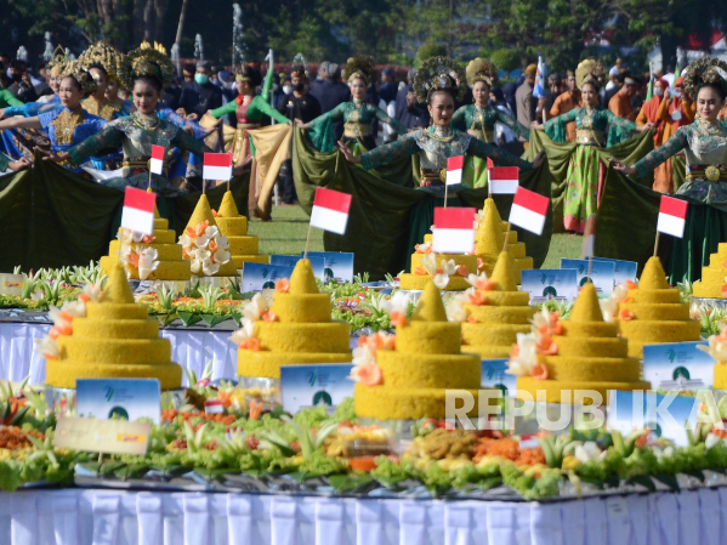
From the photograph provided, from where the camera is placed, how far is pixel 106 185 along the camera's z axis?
20.6 m

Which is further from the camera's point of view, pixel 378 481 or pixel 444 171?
pixel 444 171

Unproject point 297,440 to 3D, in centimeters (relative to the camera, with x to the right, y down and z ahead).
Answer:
(-18, 47, 895)

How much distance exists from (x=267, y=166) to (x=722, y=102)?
13.7 m

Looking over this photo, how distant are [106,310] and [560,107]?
2632 cm

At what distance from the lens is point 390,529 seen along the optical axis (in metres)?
8.18

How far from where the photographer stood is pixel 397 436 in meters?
8.86

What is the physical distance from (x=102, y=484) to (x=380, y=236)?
13.8m

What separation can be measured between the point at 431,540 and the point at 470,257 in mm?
7298

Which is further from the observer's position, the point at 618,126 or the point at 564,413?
the point at 618,126

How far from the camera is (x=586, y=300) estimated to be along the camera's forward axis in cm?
967

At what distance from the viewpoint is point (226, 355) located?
14.1 metres

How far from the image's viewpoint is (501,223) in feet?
53.1

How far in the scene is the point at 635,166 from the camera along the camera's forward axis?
20.6 metres

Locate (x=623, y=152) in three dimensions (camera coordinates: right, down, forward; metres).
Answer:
(2.46, -1.14, 30.29)

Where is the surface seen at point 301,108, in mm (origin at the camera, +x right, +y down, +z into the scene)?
(-677, -1793, 35053)

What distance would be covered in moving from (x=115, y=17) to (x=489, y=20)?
8309mm

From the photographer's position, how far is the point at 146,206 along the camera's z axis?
14995 mm

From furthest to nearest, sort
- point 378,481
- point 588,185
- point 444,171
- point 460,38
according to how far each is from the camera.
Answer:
point 460,38 → point 588,185 → point 444,171 → point 378,481

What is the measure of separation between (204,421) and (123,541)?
121 cm

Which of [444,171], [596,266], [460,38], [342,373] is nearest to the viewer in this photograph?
[342,373]

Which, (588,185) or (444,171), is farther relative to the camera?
(588,185)

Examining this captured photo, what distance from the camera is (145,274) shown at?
15380mm
